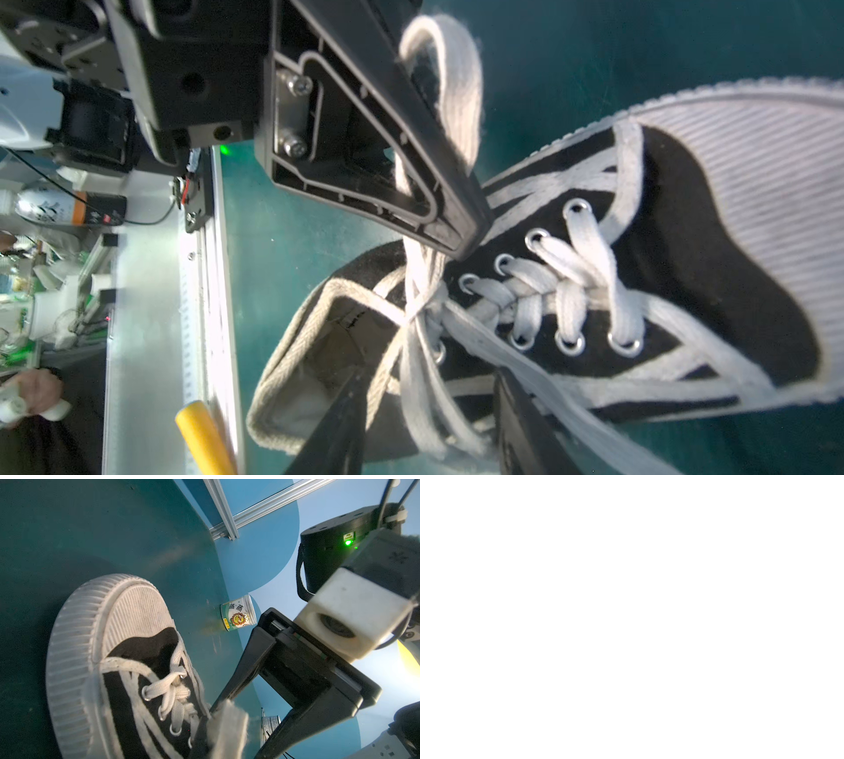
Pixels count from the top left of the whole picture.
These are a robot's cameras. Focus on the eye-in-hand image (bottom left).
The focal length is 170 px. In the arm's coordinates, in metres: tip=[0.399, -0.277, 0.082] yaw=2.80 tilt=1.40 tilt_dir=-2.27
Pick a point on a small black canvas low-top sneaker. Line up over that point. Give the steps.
Small black canvas low-top sneaker: pixel (134, 657)
Where the gripper would land: (168, 724)
Error right in the picture ≈ -0.034 m
Error up in the picture ≈ 0.027 m
Picture right, in the arm's axes = (cos(yaw), sin(yaw)) = (cos(2.80), sin(2.80)) = (-0.942, 0.335)
Picture up, in the arm's axes = (-sin(yaw), cos(yaw)) = (-0.335, -0.942)
Move = error right · picture right + error up · picture up = -0.034 · (-0.942, 0.335) + 0.027 · (-0.335, -0.942) = (0.023, -0.037) m
New position = tip + move = (0.399, -0.277) + (0.023, -0.037) = (0.422, -0.314) m
Length of the move = √(0.023² + (-0.037)²) = 0.044 m
Lined up before the move (within 0.02 m)? 0.044 ≥ 0.02, so no
